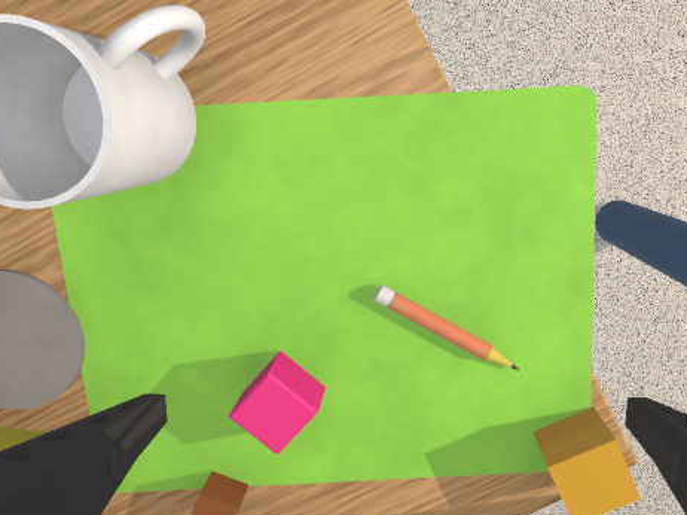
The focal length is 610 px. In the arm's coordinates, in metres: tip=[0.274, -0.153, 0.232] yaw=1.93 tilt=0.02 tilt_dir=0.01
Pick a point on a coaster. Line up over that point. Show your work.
Coaster: at (8, 338)
Where the gripper would land: (402, 243)
Offset right in the picture ≈ -0.229 m
Offset up in the picture ≈ -0.060 m
Picture right, in the arm's axes = (cos(yaw), sin(yaw)) = (cos(1.93), sin(1.93)) = (-0.352, 0.936)
Picture up, in the arm's axes = (-sin(yaw), cos(yaw)) = (-0.936, -0.352)
Move = offset right * picture right + offset up * picture up = -0.229 * (-0.352, 0.936) + (-0.060) * (-0.936, -0.352) = (0.137, -0.193) m
Target = tip + move = (0.274, -0.153) + (0.137, -0.193) = (0.411, -0.346) m
Distance to move = sqrt(0.137^2 + (-0.193)^2) = 0.237 m
Lined up to begin with (within 0.02 m)? 0.237 >= 0.02, so no
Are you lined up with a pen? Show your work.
Pen: at (440, 326)
Where the gripper would land: (402, 243)
Offset right in the picture ≈ 0.023 m
Offset up in the picture ≈ -0.046 m
Picture right, in the arm's axes = (cos(yaw), sin(yaw)) = (cos(1.93), sin(1.93)) = (-0.352, 0.936)
Picture up, in the arm's axes = (-sin(yaw), cos(yaw)) = (-0.936, -0.352)
Move = offset right * picture right + offset up * picture up = 0.023 * (-0.352, 0.936) + (-0.046) * (-0.936, -0.352) = (0.035, 0.038) m
Target = tip + move = (0.274, -0.153) + (0.035, 0.038) = (0.309, -0.115) m
Distance to move = sqrt(0.035^2 + 0.038^2) = 0.052 m
Lined up (within 0.02 m)? 0.052 >= 0.02, so no
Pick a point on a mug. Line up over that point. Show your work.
Mug: at (49, 106)
Where the gripper would land: (402, 243)
Offset right in the picture ≈ -0.183 m
Offset up in the picture ≈ 0.071 m
Picture right, in the arm's axes = (cos(yaw), sin(yaw)) = (cos(1.93), sin(1.93)) = (-0.352, 0.936)
Picture up, in the arm's axes = (-sin(yaw), cos(yaw)) = (-0.936, -0.352)
Move = offset right * picture right + offset up * picture up = -0.183 * (-0.352, 0.936) + 0.071 * (-0.936, -0.352) = (-0.002, -0.196) m
Target = tip + move = (0.274, -0.153) + (-0.002, -0.196) = (0.272, -0.349) m
Distance to move = sqrt((-0.002)^2 + (-0.196)^2) = 0.196 m
Lined up to begin with (within 0.02 m)? 0.196 >= 0.02, so no
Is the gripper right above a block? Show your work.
Block: at (586, 465)
Where the gripper would land: (402, 243)
Offset right in the picture ≈ 0.104 m
Offset up in the picture ≈ -0.115 m
Picture right, in the arm's axes = (cos(yaw), sin(yaw)) = (cos(1.93), sin(1.93)) = (-0.352, 0.936)
Picture up, in the arm's axes = (-sin(yaw), cos(yaw)) = (-0.936, -0.352)
Move = offset right * picture right + offset up * picture up = 0.104 * (-0.352, 0.936) + (-0.115) * (-0.936, -0.352) = (0.071, 0.138) m
Target = tip + move = (0.274, -0.153) + (0.071, 0.138) = (0.345, -0.015) m
Distance to move = sqrt(0.071^2 + 0.138^2) = 0.155 m
Lined up (within 0.02 m)? 0.155 >= 0.02, so no
